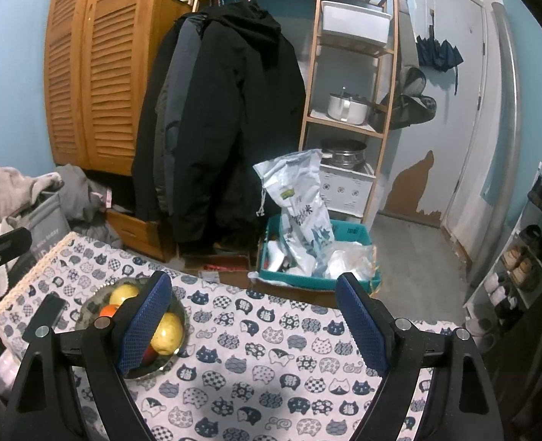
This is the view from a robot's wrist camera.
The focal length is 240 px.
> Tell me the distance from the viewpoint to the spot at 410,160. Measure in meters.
1.432 meters
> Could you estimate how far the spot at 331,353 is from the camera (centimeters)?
41.4 centimeters
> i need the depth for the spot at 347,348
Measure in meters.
0.423 meters
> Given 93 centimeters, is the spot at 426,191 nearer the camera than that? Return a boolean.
false
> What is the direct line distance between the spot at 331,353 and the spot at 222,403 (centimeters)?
23.5 centimeters
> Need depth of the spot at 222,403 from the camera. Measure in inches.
11.5 inches
